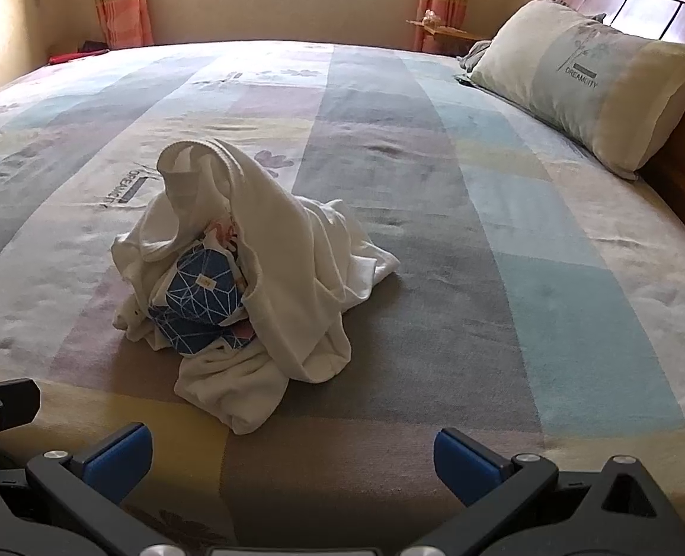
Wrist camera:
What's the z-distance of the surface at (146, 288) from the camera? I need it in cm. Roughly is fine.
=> 31 cm
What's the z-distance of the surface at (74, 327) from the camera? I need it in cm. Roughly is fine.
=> 35 cm
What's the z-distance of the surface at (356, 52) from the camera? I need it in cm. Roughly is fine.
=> 147 cm
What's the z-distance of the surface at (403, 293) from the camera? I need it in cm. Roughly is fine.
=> 42 cm
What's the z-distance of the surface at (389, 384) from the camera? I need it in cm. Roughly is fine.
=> 34 cm
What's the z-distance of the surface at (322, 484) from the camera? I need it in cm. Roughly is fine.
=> 27 cm
